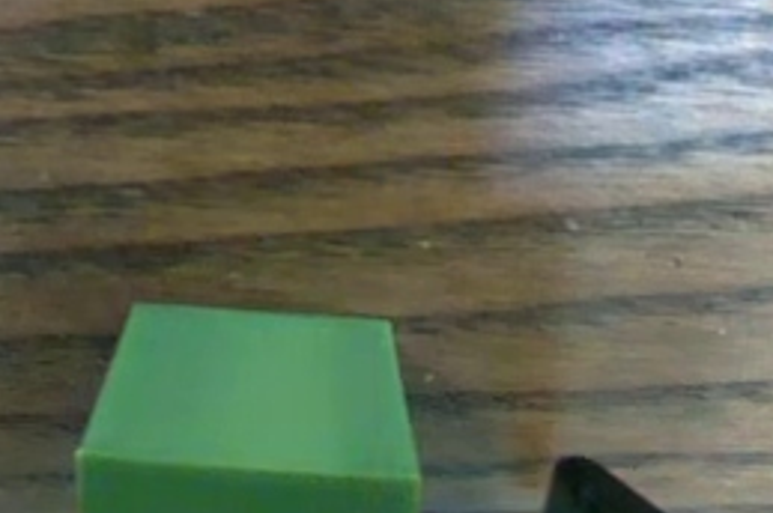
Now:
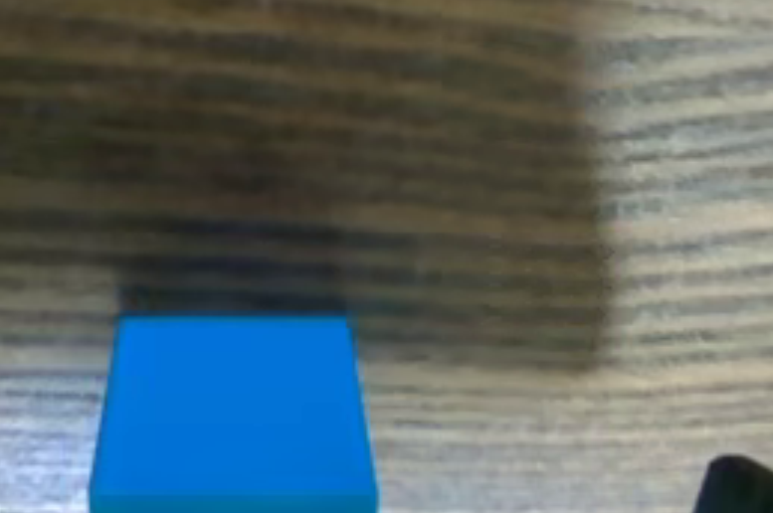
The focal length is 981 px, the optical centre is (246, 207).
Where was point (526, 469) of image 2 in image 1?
out of view
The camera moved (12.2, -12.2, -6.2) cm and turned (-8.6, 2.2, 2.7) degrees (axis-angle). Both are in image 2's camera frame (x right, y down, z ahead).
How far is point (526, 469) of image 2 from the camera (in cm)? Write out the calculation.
In image 1: out of view, so can't triangulate
Depth ~ 12.0 cm
